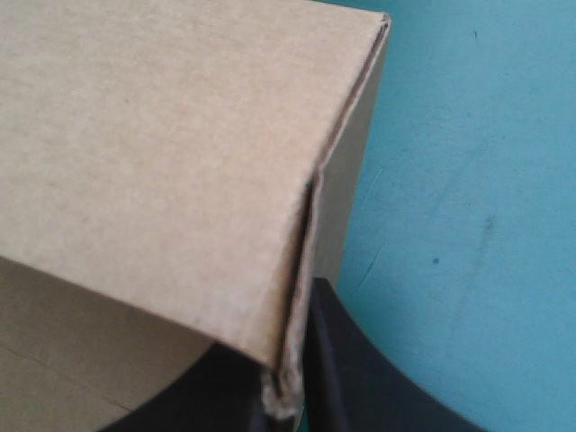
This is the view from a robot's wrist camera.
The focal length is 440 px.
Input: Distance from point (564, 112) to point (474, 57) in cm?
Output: 6.4 centimetres
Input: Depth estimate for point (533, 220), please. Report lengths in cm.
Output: 24.3 centimetres
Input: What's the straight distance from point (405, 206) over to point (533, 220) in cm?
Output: 6.7 centimetres
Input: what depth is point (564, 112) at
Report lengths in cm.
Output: 26.1 centimetres
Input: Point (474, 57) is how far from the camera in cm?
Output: 28.8 centimetres
